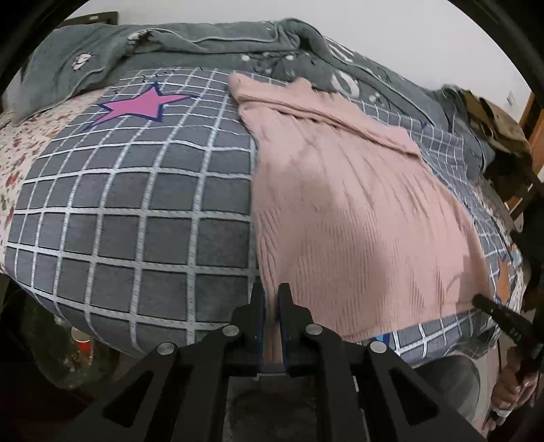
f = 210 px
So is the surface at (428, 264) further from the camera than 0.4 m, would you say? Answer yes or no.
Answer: no
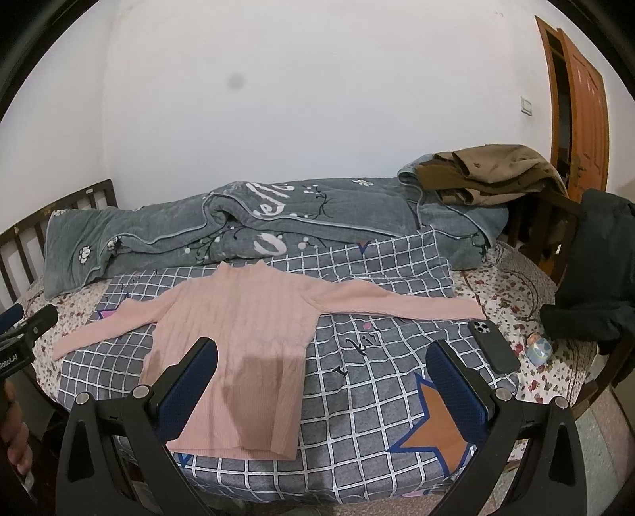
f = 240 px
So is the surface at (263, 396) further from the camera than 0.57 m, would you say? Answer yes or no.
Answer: no
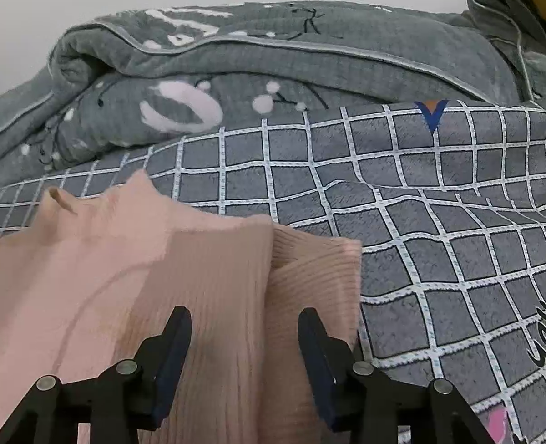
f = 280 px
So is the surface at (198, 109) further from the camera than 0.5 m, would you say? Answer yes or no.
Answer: no
